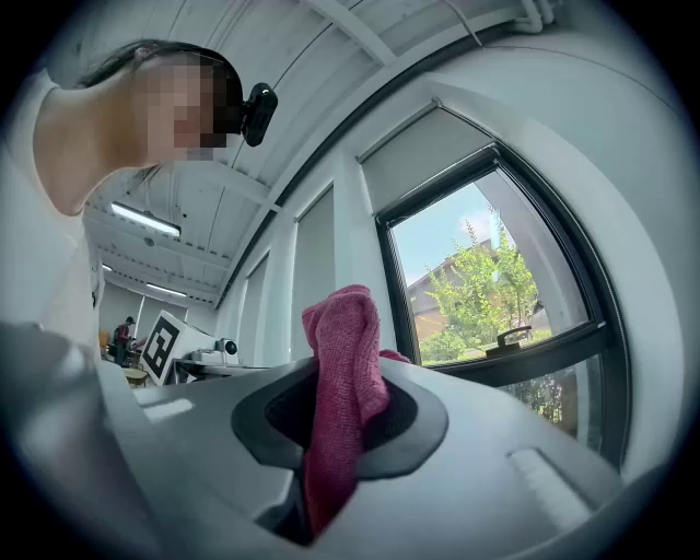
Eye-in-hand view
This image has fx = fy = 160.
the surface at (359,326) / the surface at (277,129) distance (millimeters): 1809
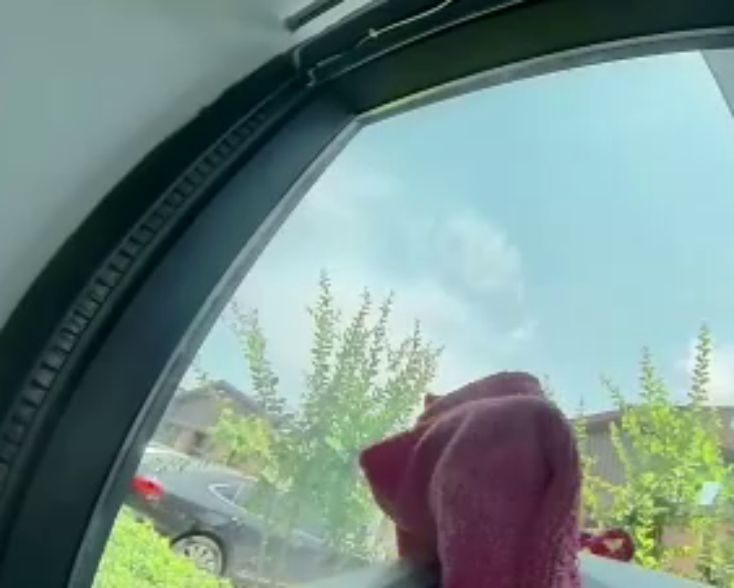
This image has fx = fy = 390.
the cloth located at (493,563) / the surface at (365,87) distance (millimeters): 524
